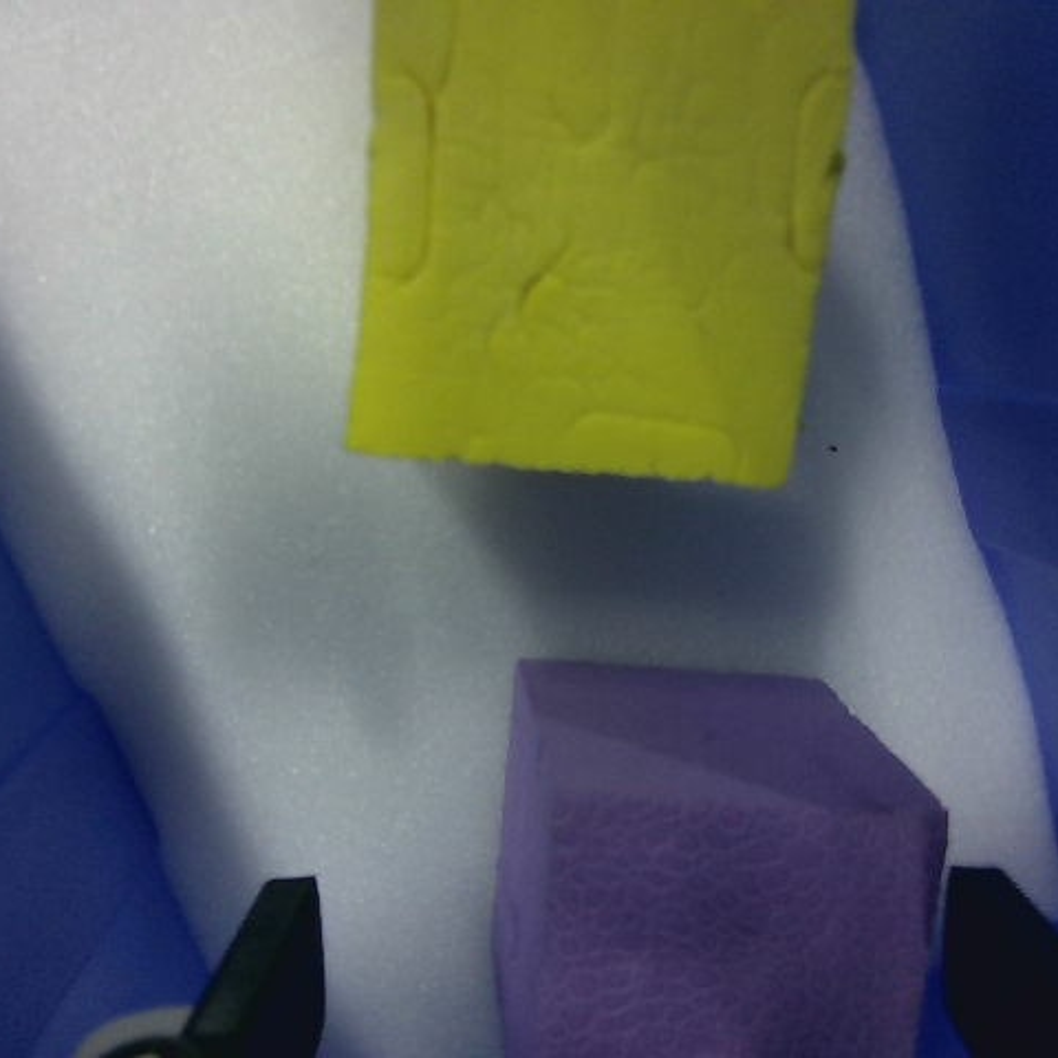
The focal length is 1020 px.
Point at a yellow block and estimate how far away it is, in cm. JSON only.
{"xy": [607, 175], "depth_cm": 12.3}
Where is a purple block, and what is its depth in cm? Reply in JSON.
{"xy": [724, 854], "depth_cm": 14.3}
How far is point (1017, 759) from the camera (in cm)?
21.1
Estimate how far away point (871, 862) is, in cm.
14.5
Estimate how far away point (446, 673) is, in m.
0.196
